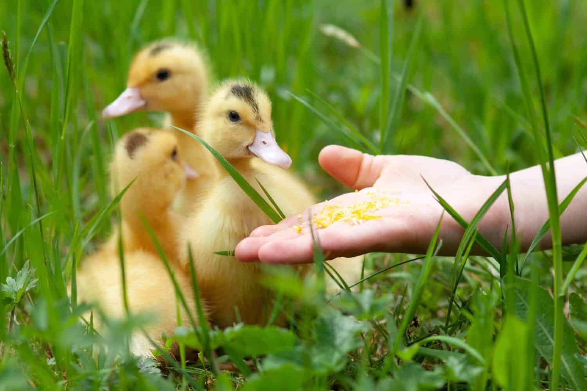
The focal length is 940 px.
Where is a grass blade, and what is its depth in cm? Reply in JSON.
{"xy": [470, 239], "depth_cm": 43.2}
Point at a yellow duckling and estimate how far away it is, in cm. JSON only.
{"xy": [232, 205], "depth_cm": 47.4}
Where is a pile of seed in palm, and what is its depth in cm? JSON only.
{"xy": [352, 211], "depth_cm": 45.0}
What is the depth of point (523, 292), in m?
0.395
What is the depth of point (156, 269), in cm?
50.5
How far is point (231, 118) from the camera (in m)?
0.479
